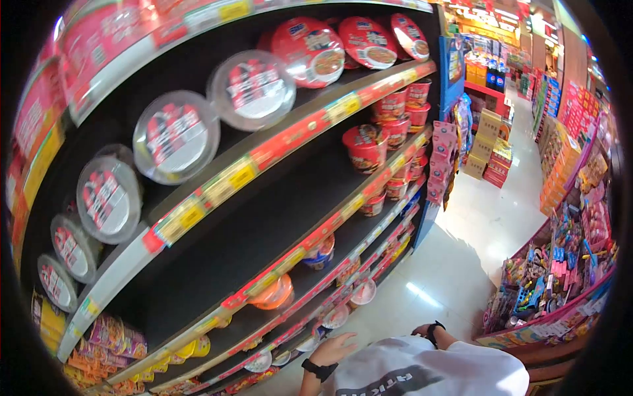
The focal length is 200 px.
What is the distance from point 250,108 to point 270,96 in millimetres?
40

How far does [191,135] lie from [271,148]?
129mm

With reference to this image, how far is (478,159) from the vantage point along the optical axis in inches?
63.61

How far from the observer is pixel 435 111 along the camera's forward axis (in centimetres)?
64.9

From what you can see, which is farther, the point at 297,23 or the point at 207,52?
the point at 207,52

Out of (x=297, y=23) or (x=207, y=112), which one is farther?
(x=297, y=23)

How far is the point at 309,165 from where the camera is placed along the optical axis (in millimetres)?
725

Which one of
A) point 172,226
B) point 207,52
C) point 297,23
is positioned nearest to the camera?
point 172,226

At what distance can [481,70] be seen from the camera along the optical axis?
3.804 feet

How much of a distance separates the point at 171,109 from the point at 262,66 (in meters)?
0.162

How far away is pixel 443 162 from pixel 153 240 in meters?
0.989

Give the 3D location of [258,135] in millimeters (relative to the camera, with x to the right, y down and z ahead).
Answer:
(-85, -88, 284)

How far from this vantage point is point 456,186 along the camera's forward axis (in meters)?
1.745

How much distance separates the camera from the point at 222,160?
0.881 ft

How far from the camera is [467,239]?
1365 mm

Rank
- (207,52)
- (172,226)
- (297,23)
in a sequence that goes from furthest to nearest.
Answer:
(207,52) > (297,23) > (172,226)

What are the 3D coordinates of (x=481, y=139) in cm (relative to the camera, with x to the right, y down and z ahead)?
(166.5, -54.4, 146.0)

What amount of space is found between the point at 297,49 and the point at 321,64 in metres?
0.069

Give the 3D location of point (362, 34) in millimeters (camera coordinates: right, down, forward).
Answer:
(132, -447, 424)

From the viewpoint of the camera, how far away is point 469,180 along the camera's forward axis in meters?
1.703

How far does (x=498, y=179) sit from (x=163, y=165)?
2508mm

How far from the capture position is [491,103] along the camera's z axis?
138.8 centimetres
